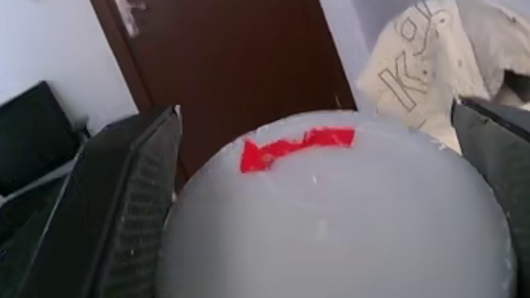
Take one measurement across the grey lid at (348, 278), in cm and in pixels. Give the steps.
Real span ≈ 4.4 cm
Opposite edges: (160, 274), (514, 283)
Span in pixels = √((514 − 160)² + (283 − 274)²) = 354 px
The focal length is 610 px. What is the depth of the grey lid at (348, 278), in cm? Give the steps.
Depth = focal length × real span ÷ span in pixels = 610 × 4.4 ÷ 354 = 7.6 cm
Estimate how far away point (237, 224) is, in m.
0.079
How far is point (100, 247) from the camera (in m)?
0.061
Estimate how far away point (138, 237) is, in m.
0.072
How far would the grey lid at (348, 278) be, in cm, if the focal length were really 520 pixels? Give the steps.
Depth = focal length × real span ÷ span in pixels = 520 × 4.4 ÷ 354 = 6.5 cm
